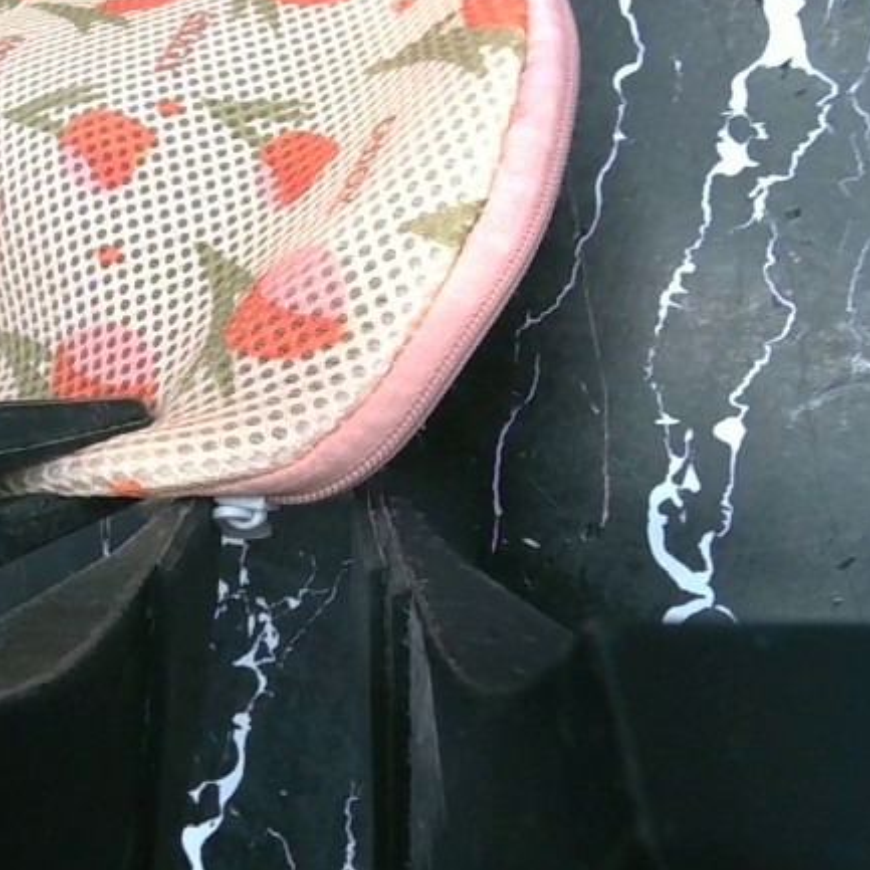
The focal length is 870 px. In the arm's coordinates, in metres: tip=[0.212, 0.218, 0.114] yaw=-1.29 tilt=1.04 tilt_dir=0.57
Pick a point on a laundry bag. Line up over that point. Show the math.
Laundry bag: at (125, 175)
Where the gripper would land: (284, 503)
Error right in the picture ≈ -0.042 m
Error up in the picture ≈ 0.067 m
Picture right, in the arm's axes = (cos(yaw), sin(yaw)) = (cos(-1.29), sin(-1.29)) = (0.277, -0.961)
Picture up, in the arm's axes = (-sin(yaw), cos(yaw)) = (0.961, 0.277)
Move = error right * picture right + error up * picture up = -0.042 * (0.277, -0.961) + 0.067 * (0.961, 0.277) = (0.053, 0.059) m
New position = tip + move = (0.212, 0.218) + (0.053, 0.059) = (0.265, 0.277) m
Distance to move = sqrt(0.053^2 + 0.059^2) = 0.079 m
Lined up to begin with (within 0.02 m)? 0.079 >= 0.02, so no
